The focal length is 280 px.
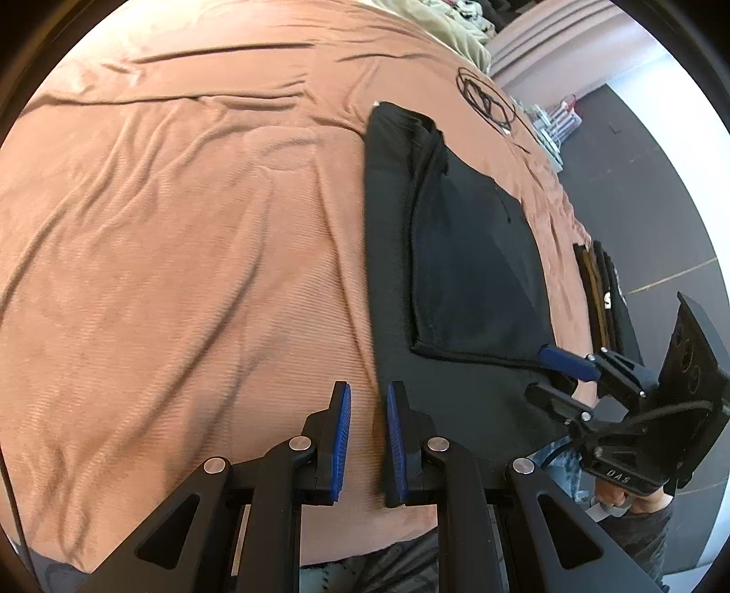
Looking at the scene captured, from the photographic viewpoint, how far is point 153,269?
0.338ft

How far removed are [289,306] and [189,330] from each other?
5.1 centimetres

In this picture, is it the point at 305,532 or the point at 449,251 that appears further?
the point at 449,251

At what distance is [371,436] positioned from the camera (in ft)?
0.446

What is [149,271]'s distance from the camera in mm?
102

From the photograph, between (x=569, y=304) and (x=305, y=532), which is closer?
(x=305, y=532)

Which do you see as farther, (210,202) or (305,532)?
(210,202)

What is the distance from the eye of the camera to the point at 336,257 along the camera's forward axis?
15.6 centimetres

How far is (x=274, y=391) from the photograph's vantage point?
12.0 centimetres

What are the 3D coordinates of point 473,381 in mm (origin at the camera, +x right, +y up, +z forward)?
(70, -45, 174)

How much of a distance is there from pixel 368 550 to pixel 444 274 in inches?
7.08

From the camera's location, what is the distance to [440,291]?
17.5cm

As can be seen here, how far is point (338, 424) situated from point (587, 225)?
173.7 centimetres

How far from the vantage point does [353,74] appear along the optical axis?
0.253 metres

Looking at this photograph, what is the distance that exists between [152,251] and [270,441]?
10.8cm

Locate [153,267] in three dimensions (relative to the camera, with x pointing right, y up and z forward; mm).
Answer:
(-103, 22, 103)

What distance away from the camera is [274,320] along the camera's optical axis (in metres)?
0.129
